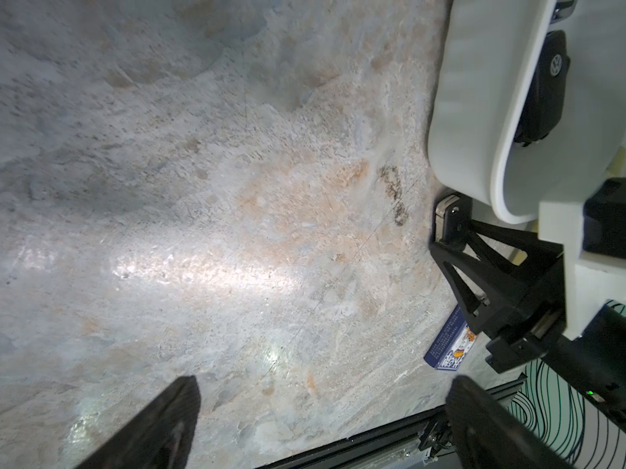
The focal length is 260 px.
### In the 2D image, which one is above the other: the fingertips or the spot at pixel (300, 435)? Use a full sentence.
In the 2D image, the fingertips are above the spot at pixel (300, 435).

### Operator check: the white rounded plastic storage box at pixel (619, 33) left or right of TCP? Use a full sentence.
Relative to the gripper, the white rounded plastic storage box at pixel (619, 33) is on the right.

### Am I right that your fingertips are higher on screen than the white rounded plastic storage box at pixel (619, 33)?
No.

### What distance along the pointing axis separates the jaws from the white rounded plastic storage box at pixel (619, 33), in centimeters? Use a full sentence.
Along where the gripper points, the separation between its tips and the white rounded plastic storage box at pixel (619, 33) is 17.7 cm.

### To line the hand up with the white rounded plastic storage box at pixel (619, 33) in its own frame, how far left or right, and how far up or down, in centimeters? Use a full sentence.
The alignment correction needed for the white rounded plastic storage box at pixel (619, 33) in gripper coordinates is 22.2 cm right and 12.7 cm up.

